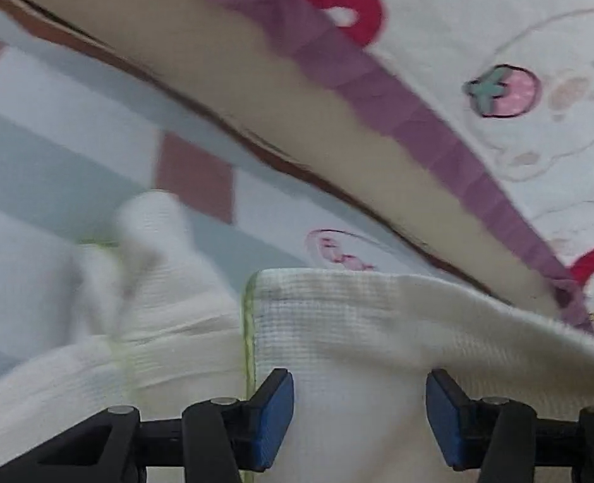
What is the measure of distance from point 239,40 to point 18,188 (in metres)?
0.20

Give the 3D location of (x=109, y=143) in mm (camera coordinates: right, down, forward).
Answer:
(-110, -58, 255)

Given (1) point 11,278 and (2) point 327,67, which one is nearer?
(1) point 11,278

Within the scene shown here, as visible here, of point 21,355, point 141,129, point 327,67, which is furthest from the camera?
point 327,67

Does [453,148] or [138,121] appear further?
[453,148]

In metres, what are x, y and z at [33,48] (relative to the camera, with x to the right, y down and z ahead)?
(-0.166, -0.122, 0.244)

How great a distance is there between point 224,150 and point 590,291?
24.86 inches

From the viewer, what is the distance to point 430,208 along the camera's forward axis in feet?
1.58

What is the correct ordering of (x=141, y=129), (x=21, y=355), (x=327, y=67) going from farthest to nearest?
1. (x=327, y=67)
2. (x=141, y=129)
3. (x=21, y=355)

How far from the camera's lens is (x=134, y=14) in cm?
30.2

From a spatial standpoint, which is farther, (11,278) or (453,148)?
(453,148)

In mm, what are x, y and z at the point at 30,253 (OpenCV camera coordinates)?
(-117, 2, 183)

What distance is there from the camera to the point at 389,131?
1.313 feet

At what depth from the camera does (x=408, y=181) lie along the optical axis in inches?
17.72

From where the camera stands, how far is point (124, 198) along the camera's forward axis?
244 mm

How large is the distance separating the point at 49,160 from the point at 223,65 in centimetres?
17.1

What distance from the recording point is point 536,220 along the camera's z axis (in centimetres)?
51.1

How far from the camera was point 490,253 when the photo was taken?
21.66 inches

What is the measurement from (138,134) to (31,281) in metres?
0.13

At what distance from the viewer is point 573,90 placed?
37.7cm

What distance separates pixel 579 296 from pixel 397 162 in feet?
1.51

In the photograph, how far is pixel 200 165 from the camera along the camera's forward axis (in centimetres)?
30.8

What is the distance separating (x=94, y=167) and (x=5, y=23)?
12.7cm
